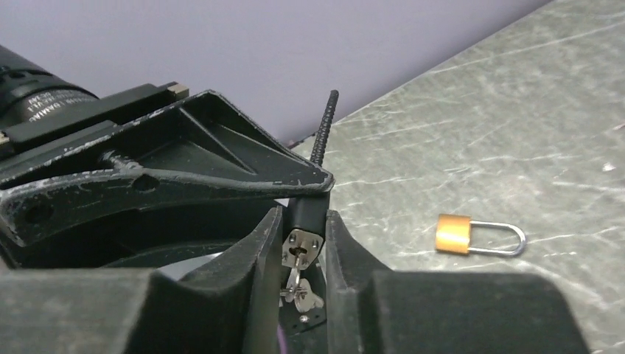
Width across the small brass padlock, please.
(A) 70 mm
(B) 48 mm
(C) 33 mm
B
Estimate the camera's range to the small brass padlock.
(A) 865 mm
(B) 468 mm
B
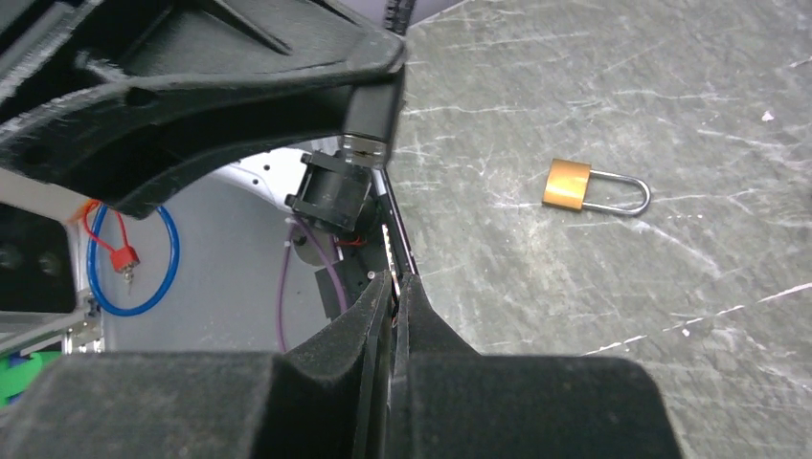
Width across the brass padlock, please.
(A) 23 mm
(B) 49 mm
B
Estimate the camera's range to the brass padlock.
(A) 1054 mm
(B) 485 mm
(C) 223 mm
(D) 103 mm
B
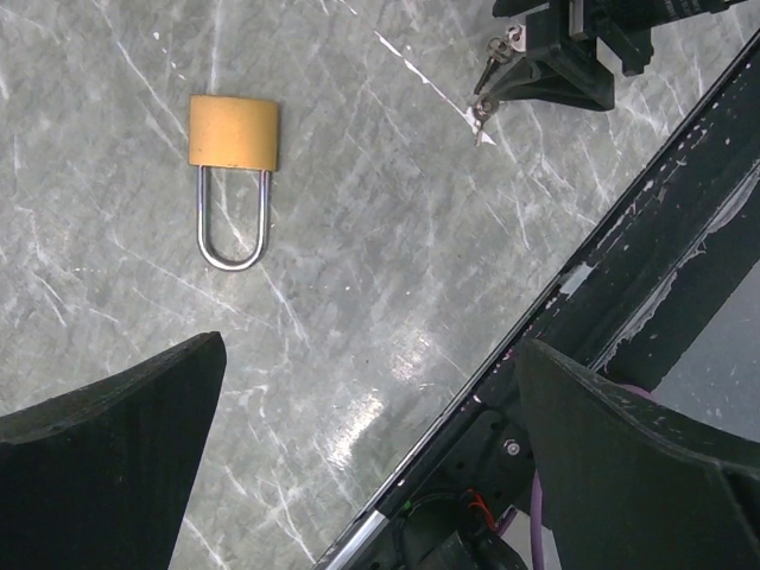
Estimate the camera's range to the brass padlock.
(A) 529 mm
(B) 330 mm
B
